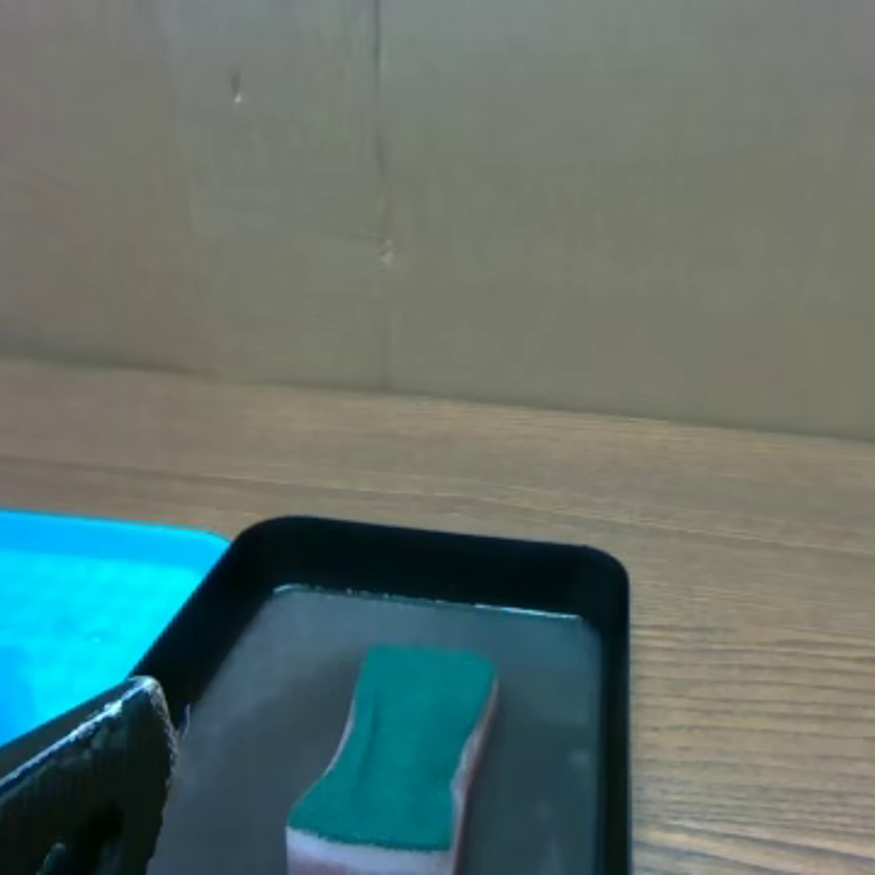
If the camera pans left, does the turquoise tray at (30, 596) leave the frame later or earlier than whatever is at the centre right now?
later
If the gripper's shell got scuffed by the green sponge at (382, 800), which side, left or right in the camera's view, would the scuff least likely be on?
right
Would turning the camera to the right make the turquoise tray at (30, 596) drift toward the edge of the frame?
yes
